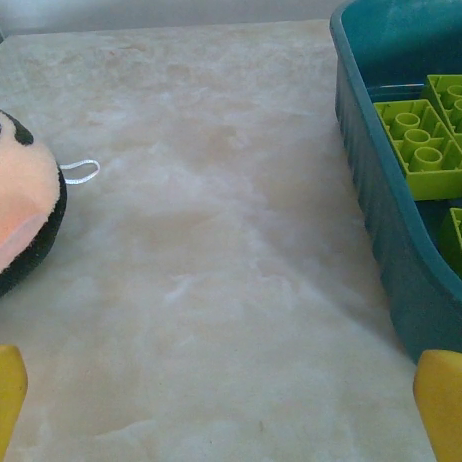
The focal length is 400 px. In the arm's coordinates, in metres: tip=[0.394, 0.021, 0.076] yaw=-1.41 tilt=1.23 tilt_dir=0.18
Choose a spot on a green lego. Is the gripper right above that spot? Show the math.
Green lego: pixel (438, 171)
Spot straight below the gripper: (226, 445)
Error right in the image ≈ 0.103 m
Error up in the image ≈ 0.109 m
Image right, in the arm's axes = (cos(yaw), sin(yaw)) = (cos(-1.41), sin(-1.41)) = (0.160, -0.987)
Image up, in the arm's axes = (-sin(yaw), cos(yaw)) = (0.987, 0.160)
Move = error right × image right + error up × image up = 0.103 × (0.160, -0.987) + 0.109 × (0.987, 0.160) = (0.124, -0.084) m
New position = tip + move = (0.394, 0.021) + (0.124, -0.084) = (0.518, -0.063) m
Length of the move = √(0.124² + (-0.084)²) = 0.150 m
Lined up (within 0.02 m)? 0.150 ≥ 0.02, so no
